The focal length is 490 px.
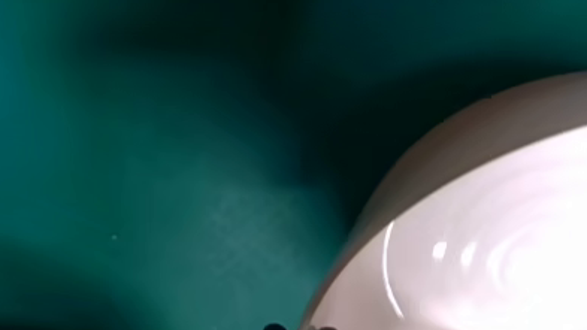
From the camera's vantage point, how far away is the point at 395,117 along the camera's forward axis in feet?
0.36

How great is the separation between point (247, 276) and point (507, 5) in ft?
0.29

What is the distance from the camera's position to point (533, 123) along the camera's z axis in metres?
0.10

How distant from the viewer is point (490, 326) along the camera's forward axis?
0.402 ft

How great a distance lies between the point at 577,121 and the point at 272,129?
0.214ft

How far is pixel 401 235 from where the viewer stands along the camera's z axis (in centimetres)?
11.1

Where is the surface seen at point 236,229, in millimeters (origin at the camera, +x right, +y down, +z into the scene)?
(-14, 16, 121)

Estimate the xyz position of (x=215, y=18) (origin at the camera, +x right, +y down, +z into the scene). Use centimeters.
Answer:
(-1.5, -2.9, 9.8)

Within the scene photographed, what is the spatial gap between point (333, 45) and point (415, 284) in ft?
0.20

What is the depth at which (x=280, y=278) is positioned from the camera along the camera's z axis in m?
0.13

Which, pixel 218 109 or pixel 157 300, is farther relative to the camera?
pixel 157 300

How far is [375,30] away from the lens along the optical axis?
0.327 feet

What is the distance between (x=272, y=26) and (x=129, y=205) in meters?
0.06

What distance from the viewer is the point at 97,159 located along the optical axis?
111mm

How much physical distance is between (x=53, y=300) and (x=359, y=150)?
0.300 ft

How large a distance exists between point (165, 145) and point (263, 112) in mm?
24

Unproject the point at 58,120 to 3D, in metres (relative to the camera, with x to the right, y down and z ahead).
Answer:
(-0.051, -0.010, 0.107)

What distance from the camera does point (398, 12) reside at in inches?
3.86

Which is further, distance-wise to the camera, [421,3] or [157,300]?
[157,300]

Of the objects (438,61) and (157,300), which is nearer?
(438,61)

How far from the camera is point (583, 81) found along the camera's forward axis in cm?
10.4
